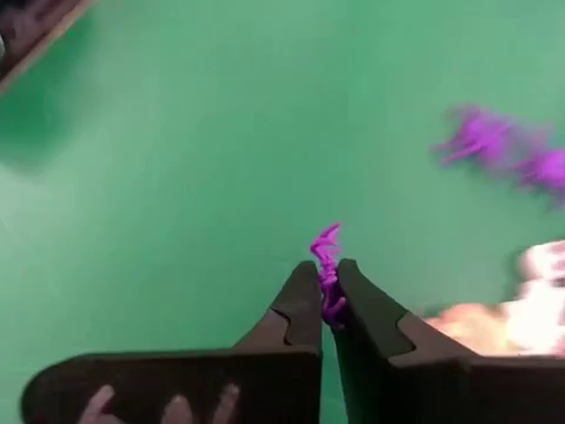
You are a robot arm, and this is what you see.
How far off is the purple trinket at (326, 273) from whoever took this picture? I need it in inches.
approx. 3.8 in

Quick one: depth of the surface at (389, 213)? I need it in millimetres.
approx. 139 mm

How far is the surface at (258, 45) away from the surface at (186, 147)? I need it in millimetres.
approx. 57 mm

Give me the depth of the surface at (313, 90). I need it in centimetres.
approx. 15.8 cm

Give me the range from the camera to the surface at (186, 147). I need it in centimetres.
approx. 15.3 cm

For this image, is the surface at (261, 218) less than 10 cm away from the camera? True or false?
false

